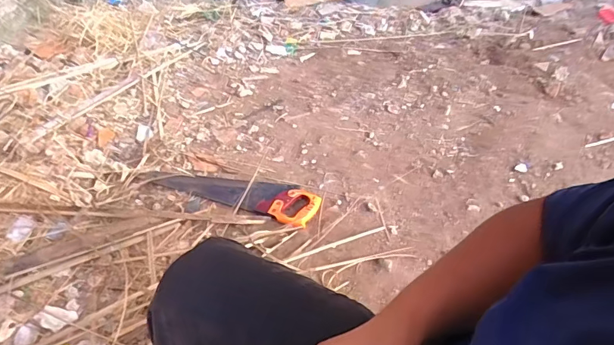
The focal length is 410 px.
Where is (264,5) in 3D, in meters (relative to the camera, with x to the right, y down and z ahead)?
(-0.206, -0.803, 1.987)

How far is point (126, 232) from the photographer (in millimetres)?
1024

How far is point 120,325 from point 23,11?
1637 millimetres

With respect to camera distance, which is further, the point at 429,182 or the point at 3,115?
the point at 3,115

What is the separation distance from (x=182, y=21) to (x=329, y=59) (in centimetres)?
71.2

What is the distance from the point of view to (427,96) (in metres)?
1.51

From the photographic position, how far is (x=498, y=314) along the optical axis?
302 millimetres

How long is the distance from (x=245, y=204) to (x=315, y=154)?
27.7 centimetres

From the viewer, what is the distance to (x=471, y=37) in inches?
73.08

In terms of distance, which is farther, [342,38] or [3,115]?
[342,38]

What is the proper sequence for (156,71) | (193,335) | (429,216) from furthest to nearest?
(156,71)
(429,216)
(193,335)

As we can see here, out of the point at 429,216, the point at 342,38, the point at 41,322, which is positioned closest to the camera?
the point at 41,322

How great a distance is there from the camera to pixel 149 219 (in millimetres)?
1054

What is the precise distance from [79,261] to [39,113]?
0.63 m

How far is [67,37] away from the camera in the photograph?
5.552 feet

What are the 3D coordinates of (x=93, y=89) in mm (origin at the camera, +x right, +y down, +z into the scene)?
(-764, -298, 1474)

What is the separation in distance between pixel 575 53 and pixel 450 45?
0.51 metres

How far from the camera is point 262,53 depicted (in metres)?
1.71

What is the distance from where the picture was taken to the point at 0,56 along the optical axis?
161.8cm

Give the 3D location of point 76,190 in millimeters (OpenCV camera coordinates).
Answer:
(-647, 51, 1154)

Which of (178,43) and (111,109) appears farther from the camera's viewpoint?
(178,43)

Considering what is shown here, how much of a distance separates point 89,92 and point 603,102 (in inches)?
72.04

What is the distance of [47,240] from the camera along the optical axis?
99.7 cm
